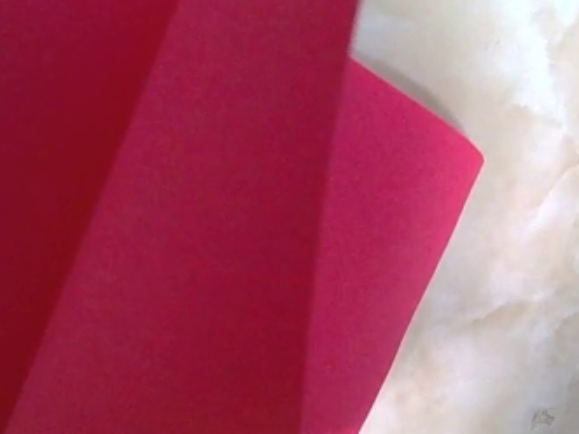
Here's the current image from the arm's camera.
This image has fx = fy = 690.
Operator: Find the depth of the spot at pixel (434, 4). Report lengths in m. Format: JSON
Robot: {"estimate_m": 0.093}
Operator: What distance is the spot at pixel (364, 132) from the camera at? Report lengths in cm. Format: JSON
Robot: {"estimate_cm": 9.1}
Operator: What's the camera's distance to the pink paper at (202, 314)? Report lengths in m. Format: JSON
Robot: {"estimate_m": 0.078}
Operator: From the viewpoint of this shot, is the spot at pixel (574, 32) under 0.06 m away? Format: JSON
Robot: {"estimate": false}
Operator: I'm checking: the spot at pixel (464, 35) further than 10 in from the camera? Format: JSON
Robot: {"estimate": false}
